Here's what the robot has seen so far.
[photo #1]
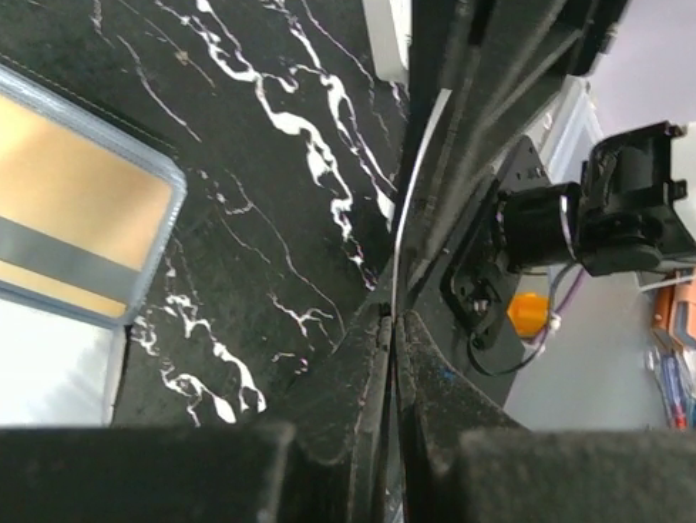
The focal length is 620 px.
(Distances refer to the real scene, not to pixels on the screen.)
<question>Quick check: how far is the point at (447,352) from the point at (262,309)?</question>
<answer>6.3in</answer>
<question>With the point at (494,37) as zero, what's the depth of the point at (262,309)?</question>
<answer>6.3in</answer>
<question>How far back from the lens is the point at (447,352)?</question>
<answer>16.4in</answer>
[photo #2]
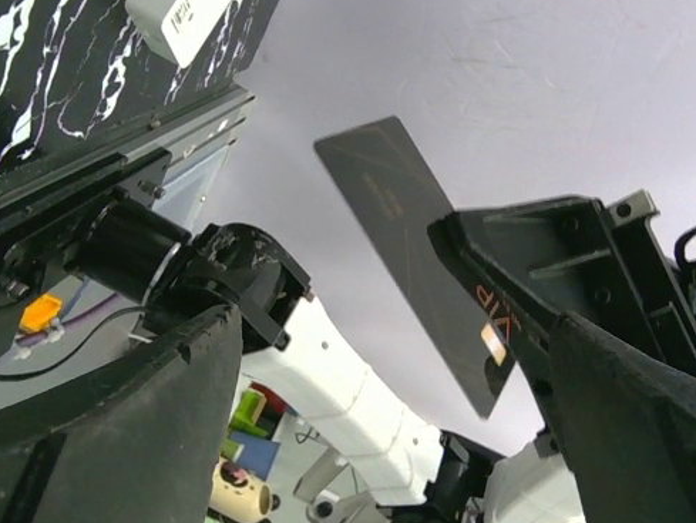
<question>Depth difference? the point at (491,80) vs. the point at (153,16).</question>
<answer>11.4in</answer>
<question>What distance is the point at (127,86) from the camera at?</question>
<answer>15.2in</answer>
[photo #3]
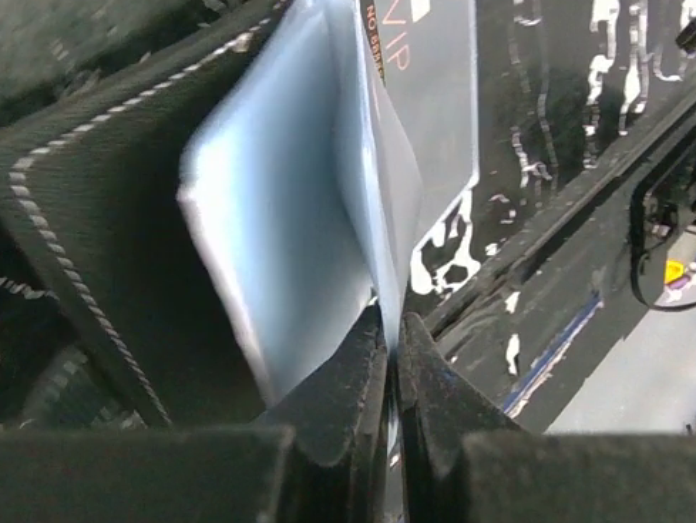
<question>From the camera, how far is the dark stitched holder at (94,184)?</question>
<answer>4.0in</answer>
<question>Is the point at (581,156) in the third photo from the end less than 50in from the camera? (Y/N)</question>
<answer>Y</answer>
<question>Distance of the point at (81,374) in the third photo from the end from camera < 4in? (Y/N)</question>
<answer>N</answer>
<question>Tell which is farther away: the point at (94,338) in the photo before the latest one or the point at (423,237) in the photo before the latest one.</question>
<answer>The point at (94,338) in the photo before the latest one</answer>
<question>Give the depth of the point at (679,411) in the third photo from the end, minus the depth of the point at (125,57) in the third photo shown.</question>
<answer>24.7in</answer>
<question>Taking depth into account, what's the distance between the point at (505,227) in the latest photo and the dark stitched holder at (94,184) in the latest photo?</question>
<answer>8.2in</answer>
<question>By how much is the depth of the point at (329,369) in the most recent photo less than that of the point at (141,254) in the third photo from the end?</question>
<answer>5.2in</answer>
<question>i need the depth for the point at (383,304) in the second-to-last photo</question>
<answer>30.1in</answer>
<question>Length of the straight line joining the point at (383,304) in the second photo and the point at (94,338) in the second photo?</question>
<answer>12.7in</answer>
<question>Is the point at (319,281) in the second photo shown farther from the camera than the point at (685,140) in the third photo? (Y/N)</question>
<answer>Y</answer>
